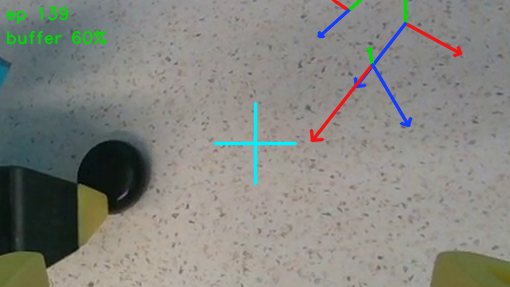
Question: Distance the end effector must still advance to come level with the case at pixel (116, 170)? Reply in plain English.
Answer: Estimated 21.8 centimeters.

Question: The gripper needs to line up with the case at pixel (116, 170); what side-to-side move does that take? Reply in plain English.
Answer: Something like 7.7 centimeters left.

